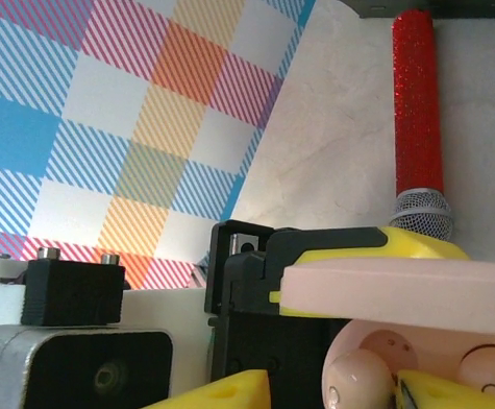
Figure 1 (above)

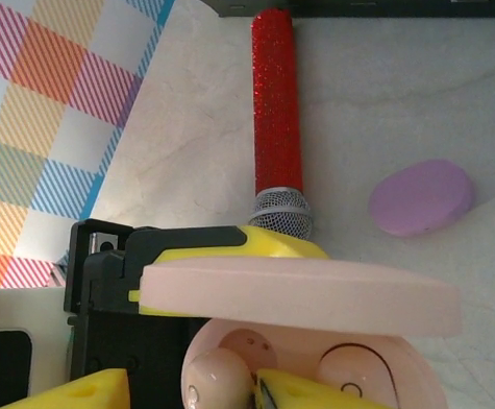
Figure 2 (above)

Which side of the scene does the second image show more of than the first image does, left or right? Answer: right
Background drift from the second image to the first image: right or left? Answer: right
